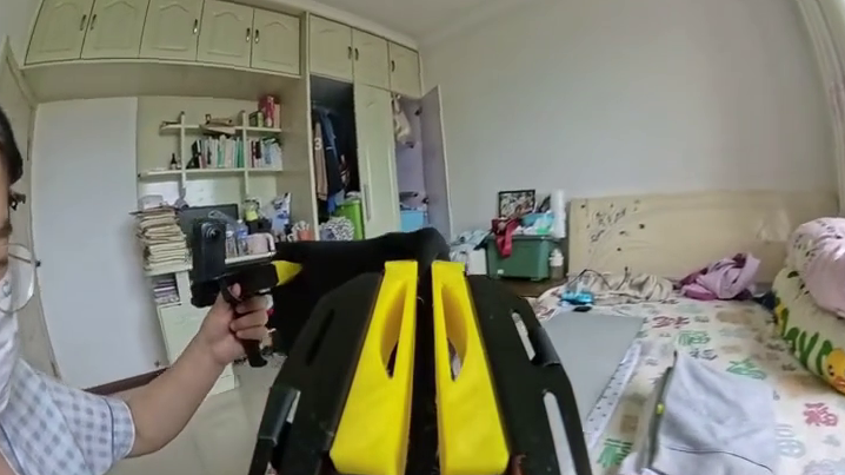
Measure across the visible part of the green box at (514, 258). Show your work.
Physical size ≈ 45.3 cm
Endpoints: (487, 258), (549, 258)
Size in pixels = 549 - 487 = 62 px
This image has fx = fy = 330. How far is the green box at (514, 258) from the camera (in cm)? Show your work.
Depth = focal length · physical size / size in pixels = 330 · 45.3 / 62 = 241.1 cm
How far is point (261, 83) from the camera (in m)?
2.18
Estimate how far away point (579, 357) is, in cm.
105.1
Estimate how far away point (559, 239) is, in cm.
226.3
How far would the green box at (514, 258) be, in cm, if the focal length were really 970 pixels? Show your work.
Depth = focal length · physical size / size in pixels = 970 · 45.3 / 62 = 708.7 cm
